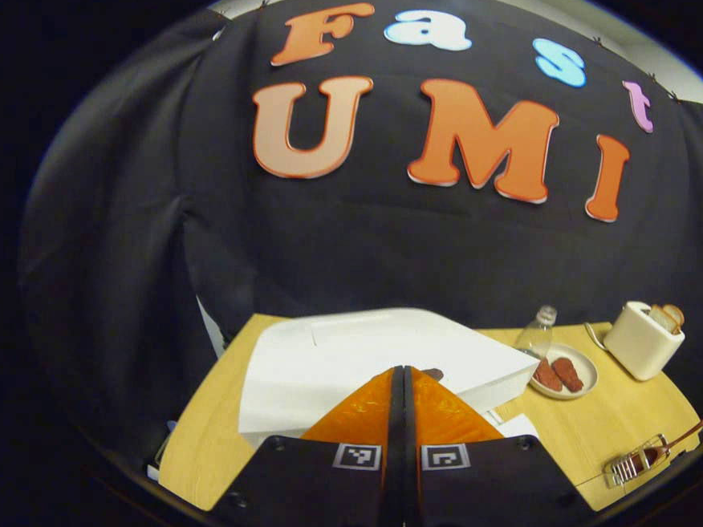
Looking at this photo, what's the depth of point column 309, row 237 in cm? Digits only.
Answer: 63
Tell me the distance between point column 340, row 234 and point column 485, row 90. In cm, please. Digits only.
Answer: 53
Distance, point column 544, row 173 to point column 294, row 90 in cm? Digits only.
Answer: 65
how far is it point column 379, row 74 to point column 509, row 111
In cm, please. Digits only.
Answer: 31
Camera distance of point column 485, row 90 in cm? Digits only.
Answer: 39
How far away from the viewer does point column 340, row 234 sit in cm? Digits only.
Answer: 60
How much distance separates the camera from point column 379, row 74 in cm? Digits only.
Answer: 43
